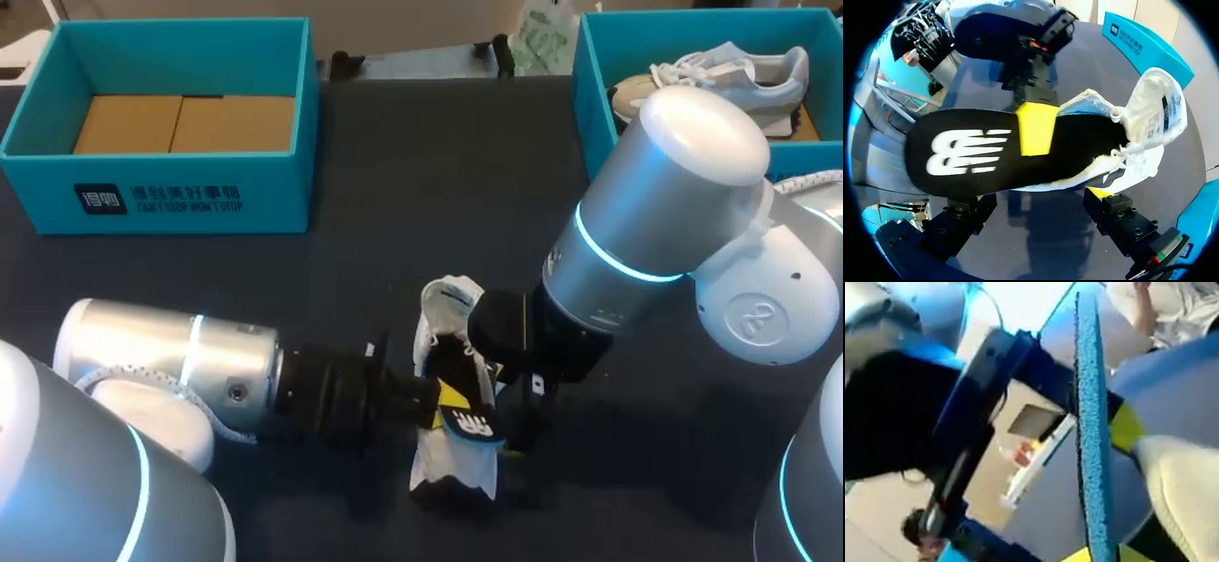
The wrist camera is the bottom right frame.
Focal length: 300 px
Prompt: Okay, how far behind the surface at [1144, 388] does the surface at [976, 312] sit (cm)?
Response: 165.4

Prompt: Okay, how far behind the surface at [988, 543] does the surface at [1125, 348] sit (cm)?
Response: 184.3

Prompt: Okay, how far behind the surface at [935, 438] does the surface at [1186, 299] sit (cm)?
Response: 95.5

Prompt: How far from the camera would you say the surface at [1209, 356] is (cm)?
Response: 37.1

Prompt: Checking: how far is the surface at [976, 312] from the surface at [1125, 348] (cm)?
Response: 119.4

